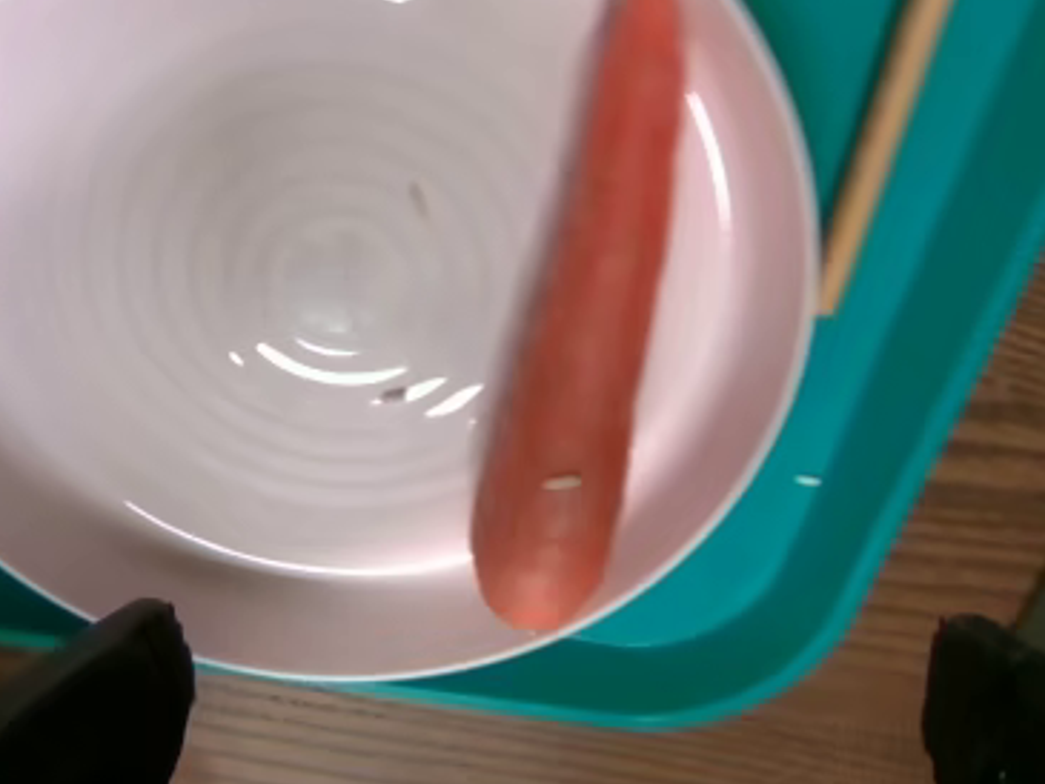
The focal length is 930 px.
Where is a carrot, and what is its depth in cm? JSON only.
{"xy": [553, 462], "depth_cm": 19.3}
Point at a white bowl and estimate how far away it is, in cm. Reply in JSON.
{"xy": [193, 81], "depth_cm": 17.4}
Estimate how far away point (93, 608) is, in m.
0.200
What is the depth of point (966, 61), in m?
0.183
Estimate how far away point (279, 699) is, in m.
0.248
